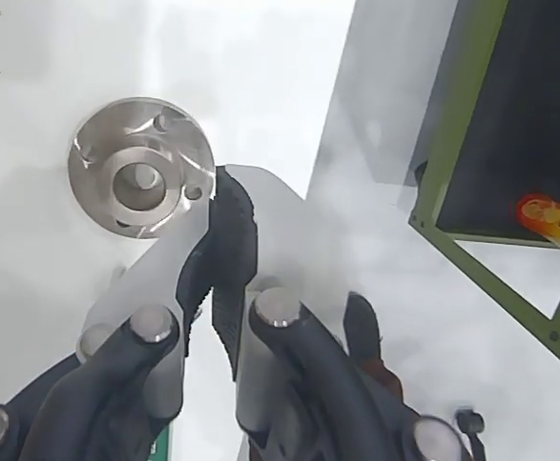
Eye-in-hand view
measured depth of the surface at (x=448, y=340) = 106.9cm.
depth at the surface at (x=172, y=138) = 16.4cm.
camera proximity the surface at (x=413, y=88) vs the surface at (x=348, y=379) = The surface at (x=348, y=379).
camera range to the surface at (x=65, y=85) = 15.6cm.
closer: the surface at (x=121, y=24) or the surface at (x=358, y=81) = The surface at (x=121, y=24).
